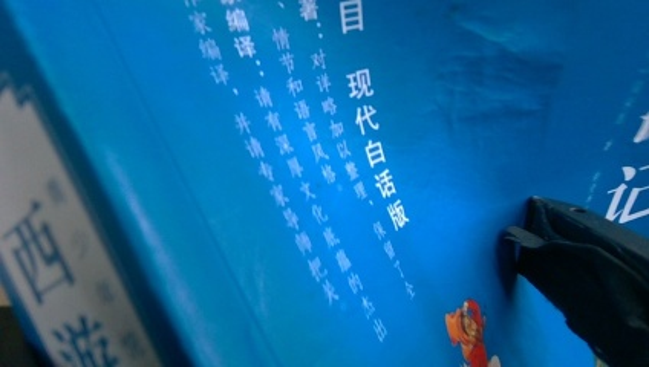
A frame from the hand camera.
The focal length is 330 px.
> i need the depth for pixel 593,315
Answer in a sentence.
Seen from the camera, pixel 593,315 lies at a depth of 7.2 cm.
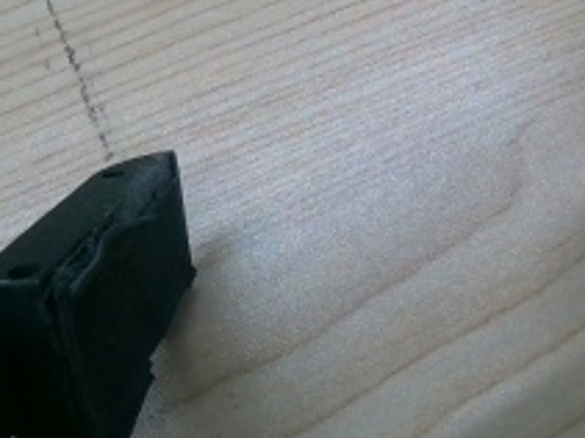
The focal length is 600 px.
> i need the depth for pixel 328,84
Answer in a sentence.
Seen from the camera, pixel 328,84 lies at a depth of 11.9 cm.
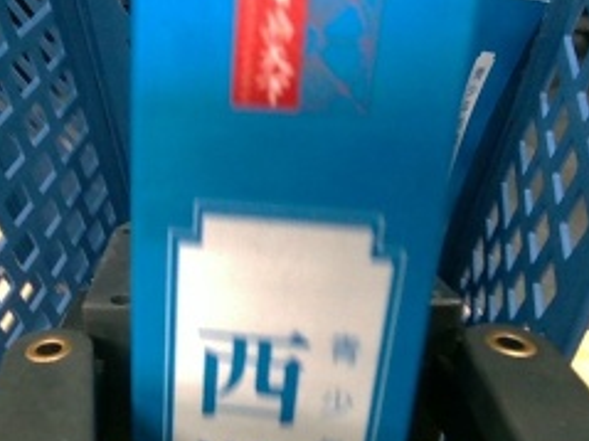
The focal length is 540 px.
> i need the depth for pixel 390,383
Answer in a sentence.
Seen from the camera, pixel 390,383 lies at a depth of 6.9 cm.
